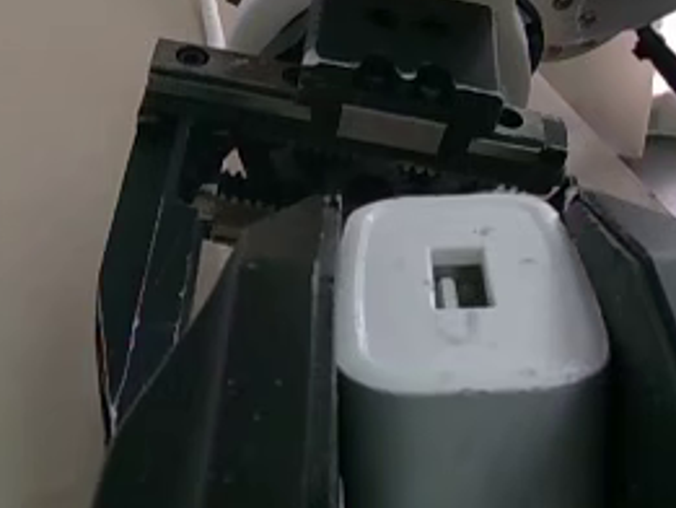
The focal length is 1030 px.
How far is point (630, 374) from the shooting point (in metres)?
0.077

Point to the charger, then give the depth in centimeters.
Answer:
(472, 488), 8.0 centimeters

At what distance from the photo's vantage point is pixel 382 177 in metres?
0.184

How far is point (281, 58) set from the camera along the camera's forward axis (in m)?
0.191

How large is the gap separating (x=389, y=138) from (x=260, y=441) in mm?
118

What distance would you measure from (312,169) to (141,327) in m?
0.044

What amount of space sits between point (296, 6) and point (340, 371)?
121 millimetres

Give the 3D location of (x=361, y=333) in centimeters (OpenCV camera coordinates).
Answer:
(0.2, 0.6, 8.1)

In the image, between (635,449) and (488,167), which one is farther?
(488,167)

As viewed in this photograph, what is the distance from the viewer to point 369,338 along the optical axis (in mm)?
81

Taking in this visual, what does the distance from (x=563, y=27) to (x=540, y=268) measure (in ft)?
0.719

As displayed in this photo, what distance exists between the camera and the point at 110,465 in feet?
0.222

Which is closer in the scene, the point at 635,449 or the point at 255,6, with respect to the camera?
the point at 635,449

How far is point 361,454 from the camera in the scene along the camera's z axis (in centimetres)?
8.0

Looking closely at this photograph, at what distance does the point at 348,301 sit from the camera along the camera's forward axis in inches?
3.34

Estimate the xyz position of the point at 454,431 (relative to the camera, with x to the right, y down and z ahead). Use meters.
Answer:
(0.009, 0.013, 0.078)

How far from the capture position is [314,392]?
0.070 metres
